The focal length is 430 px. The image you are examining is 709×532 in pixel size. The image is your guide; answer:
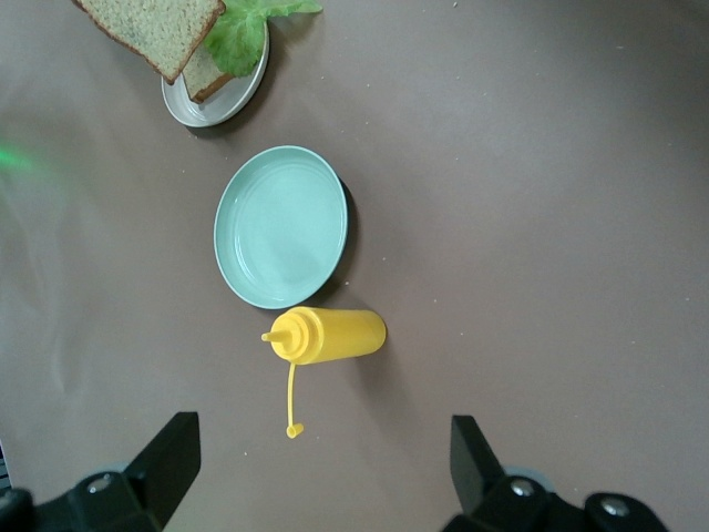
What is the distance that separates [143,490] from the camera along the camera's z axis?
112 millimetres

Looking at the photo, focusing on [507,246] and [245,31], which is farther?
[245,31]

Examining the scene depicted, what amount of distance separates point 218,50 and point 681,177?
559 millimetres

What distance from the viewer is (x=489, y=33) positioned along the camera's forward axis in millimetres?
447

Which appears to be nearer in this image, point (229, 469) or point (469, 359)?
point (469, 359)

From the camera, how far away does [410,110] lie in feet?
1.575

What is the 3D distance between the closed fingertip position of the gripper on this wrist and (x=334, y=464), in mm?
355

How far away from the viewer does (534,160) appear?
0.415 metres

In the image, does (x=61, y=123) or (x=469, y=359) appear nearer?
(x=469, y=359)

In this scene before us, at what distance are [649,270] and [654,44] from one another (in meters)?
0.202

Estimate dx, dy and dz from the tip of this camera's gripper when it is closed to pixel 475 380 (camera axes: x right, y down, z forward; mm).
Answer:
(127, 51, 256)

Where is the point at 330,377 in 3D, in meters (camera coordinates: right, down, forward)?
(-0.030, 0.126, 0.492)

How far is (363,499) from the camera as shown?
45.8 cm

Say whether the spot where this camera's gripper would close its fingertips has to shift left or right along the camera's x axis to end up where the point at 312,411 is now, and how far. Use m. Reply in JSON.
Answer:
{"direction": "left", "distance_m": 0.041}

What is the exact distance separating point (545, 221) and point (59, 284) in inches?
31.21

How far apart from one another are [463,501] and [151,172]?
2.253ft

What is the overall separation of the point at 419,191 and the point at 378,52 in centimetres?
18.2

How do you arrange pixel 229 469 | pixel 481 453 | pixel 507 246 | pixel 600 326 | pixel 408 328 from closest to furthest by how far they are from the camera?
pixel 481 453 < pixel 600 326 < pixel 507 246 < pixel 408 328 < pixel 229 469

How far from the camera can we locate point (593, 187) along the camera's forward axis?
0.389 meters

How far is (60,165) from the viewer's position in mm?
789

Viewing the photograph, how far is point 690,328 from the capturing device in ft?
1.139

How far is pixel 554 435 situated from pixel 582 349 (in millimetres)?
81

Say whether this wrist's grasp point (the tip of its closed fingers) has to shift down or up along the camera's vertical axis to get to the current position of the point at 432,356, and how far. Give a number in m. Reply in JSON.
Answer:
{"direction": "down", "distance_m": 0.031}

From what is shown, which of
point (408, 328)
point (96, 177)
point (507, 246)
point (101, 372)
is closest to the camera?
point (507, 246)

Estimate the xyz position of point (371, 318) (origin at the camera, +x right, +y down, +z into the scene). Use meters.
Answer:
(0.015, 0.053, 0.449)

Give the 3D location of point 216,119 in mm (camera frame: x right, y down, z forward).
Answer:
(-192, -203, 583)

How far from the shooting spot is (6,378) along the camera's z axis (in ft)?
2.635
